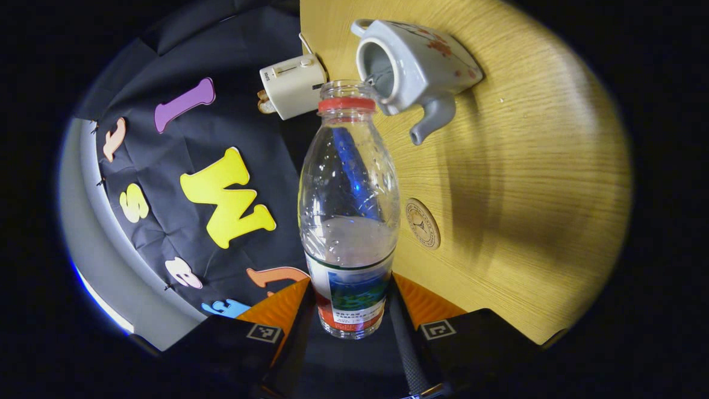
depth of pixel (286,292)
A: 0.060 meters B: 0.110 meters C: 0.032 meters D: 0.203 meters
B
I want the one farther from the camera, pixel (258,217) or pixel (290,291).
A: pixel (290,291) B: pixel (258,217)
B
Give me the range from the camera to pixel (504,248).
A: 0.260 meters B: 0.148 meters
B
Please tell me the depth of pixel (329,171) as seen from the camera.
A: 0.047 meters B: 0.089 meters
B
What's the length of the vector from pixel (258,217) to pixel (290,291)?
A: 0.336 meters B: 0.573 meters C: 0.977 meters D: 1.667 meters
B
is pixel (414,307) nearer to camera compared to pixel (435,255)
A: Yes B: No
A
